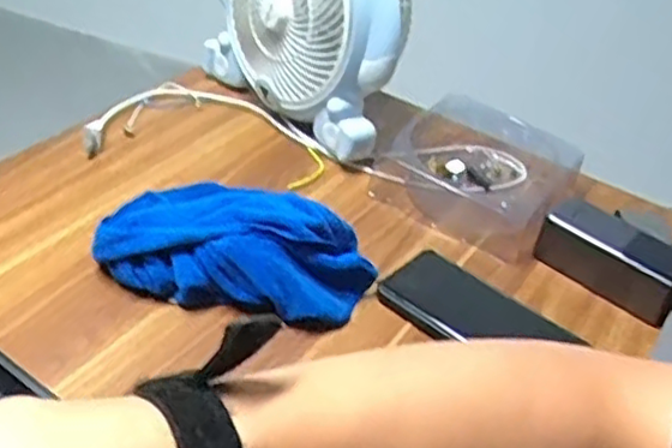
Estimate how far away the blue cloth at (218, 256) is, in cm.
62.8
